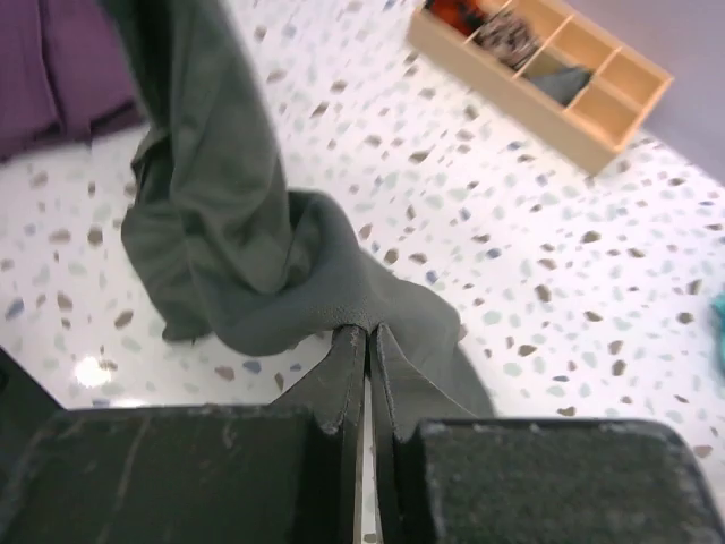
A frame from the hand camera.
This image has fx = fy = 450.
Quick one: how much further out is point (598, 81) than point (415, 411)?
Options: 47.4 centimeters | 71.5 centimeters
47.4 centimeters
